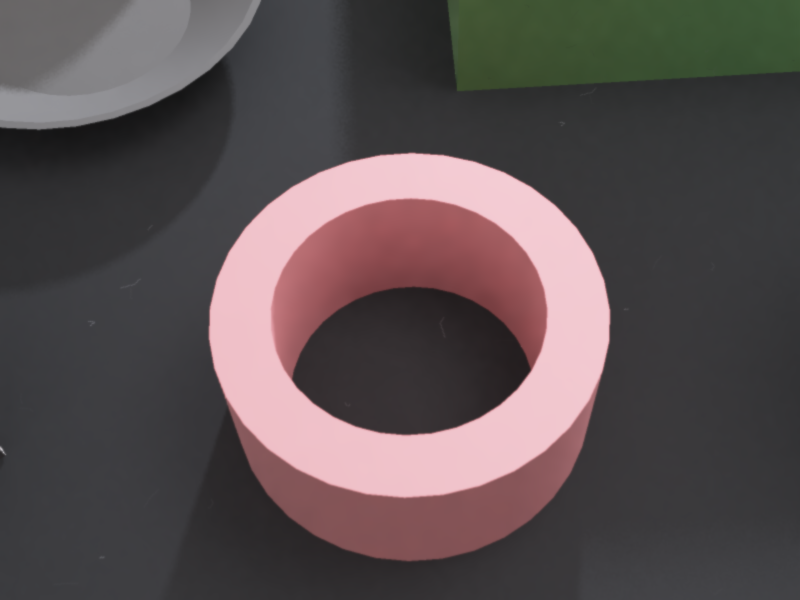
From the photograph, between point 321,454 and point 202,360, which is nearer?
point 321,454

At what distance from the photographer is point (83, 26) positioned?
428 mm

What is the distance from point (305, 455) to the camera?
28.3 centimetres

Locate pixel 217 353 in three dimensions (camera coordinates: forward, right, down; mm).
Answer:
(299, -49, 14)

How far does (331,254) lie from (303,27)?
5.23 inches

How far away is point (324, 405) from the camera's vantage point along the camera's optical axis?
34.4cm

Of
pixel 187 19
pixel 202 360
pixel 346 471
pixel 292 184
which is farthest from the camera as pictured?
pixel 187 19

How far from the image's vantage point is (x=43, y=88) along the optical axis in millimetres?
412

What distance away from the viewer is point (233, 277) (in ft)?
1.024

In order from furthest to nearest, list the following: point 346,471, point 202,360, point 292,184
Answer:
point 292,184, point 202,360, point 346,471

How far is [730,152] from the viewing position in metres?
0.392

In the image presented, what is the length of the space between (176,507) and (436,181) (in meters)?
0.123

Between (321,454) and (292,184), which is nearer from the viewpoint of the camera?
(321,454)

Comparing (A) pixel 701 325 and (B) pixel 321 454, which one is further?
(A) pixel 701 325

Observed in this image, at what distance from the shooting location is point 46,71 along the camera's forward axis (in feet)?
1.366

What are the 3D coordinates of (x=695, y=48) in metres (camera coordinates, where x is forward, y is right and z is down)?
(0.398, 0.106, -0.090)

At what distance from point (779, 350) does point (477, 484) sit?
127 mm

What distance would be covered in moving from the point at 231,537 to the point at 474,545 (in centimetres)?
7.0

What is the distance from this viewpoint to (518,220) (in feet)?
1.049

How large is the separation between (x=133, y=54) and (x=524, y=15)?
148 millimetres

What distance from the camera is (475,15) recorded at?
0.379 meters

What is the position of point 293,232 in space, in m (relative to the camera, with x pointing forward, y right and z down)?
(0.320, -0.031, -0.019)

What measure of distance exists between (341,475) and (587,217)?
0.146m
